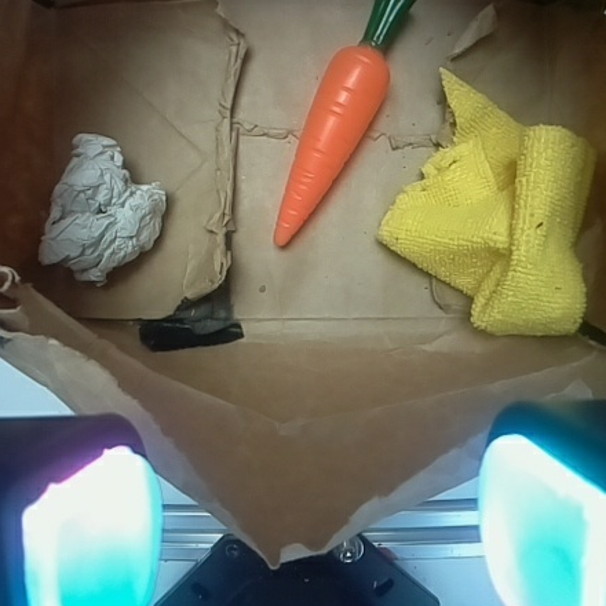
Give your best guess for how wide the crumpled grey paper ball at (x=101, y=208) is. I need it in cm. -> Approximately 4.9 cm.
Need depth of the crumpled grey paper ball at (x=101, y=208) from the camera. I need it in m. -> Approximately 0.197 m.
